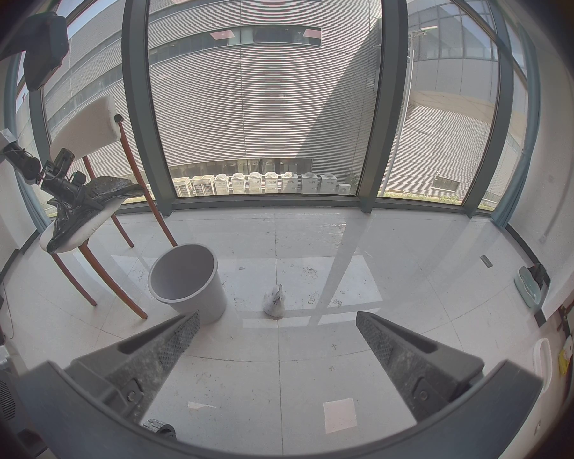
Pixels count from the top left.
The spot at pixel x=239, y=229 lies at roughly 919 mm from the camera.
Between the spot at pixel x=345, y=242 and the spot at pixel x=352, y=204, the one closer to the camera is the spot at pixel x=345, y=242.
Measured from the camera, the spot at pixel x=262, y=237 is 877 mm away.
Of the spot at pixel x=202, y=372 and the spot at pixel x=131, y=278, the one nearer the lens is the spot at pixel x=202, y=372.
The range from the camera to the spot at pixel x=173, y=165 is 922 mm.
